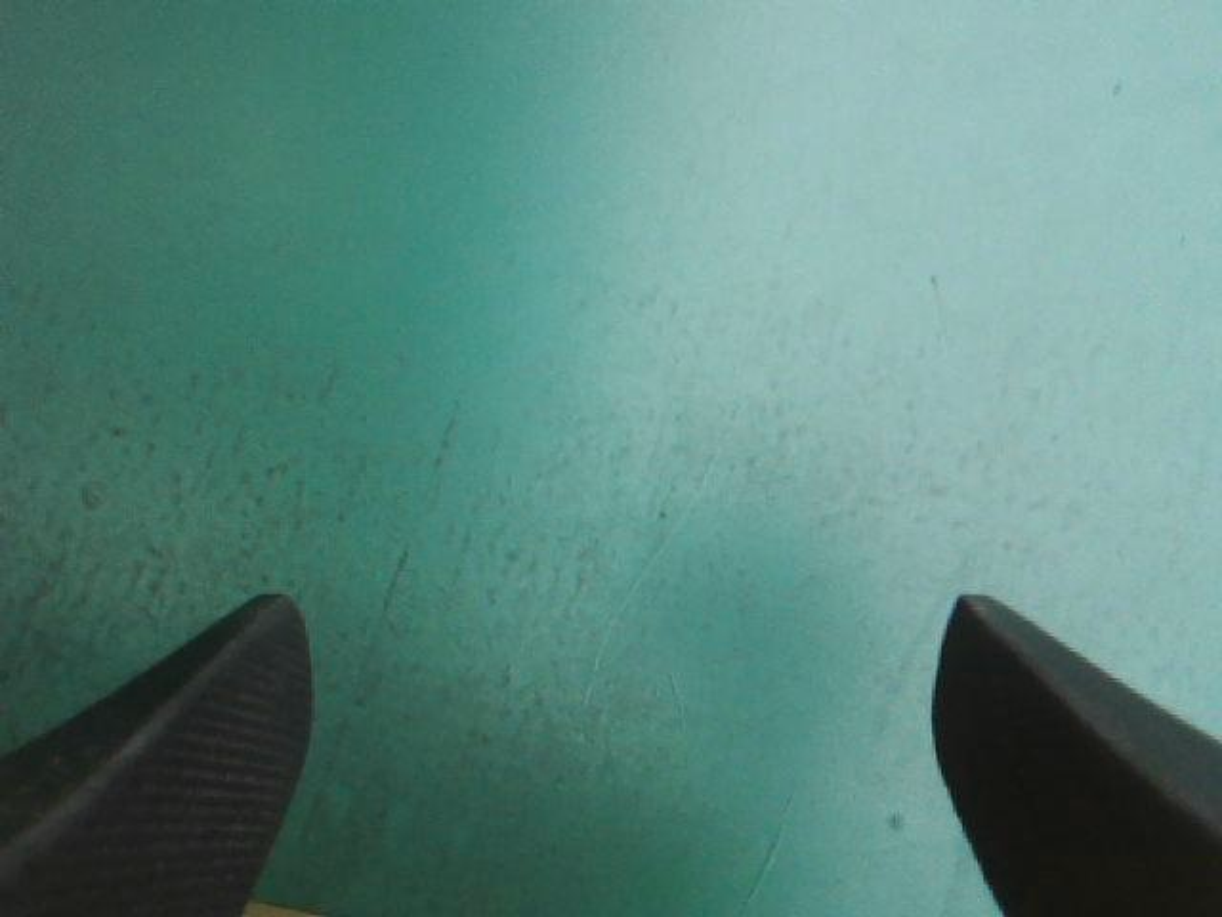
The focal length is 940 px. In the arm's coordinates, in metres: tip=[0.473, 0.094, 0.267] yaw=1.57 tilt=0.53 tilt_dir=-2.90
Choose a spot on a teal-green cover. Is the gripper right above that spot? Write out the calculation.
Teal-green cover: pixel (625, 352)
Going straight down, the gripper lands at: (690, 602)
Offset right in the image ≈ -0.023 m
Offset up in the image ≈ 0.083 m
Image right, in the arm's axes = (cos(yaw), sin(yaw)) = (cos(1.57), sin(1.57)) = (0.001, 1.000)
Image up, in the arm's axes = (-sin(yaw), cos(yaw)) = (-1.000, 0.001)
Move = offset right × image right + offset up × image up = -0.023 × (0.001, 1.000) + 0.083 × (-1.000, 0.001) = (-0.083, -0.023) m
Target = tip + move = (0.473, 0.094) + (-0.083, -0.023) = (0.390, 0.071) m
Length of the move = √((-0.083)² + (-0.023)²) = 0.086 m
Lined up (within 0.02 m)? 0.086 ≥ 0.02, so no
